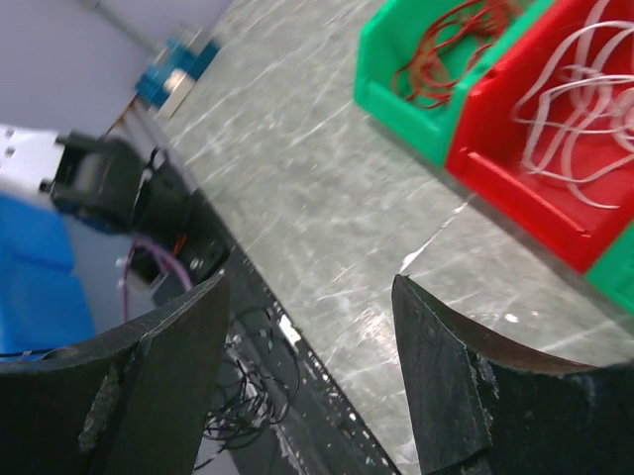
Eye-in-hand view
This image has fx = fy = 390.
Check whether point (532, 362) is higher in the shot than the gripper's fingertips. no
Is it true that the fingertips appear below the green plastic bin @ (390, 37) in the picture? yes
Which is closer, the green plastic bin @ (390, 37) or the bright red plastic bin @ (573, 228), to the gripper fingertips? the bright red plastic bin
